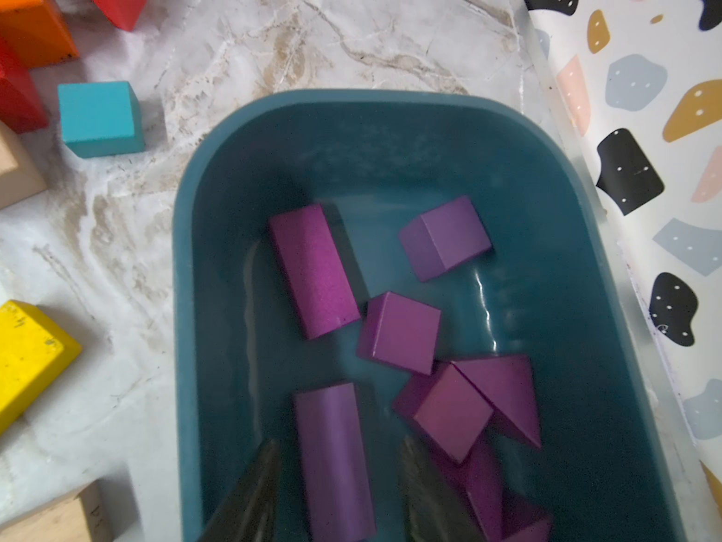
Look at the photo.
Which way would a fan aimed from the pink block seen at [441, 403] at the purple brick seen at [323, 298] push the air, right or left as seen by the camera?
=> Left
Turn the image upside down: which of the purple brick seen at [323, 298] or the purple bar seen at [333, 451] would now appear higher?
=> The purple bar
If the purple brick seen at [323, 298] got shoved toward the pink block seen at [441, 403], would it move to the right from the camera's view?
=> Yes
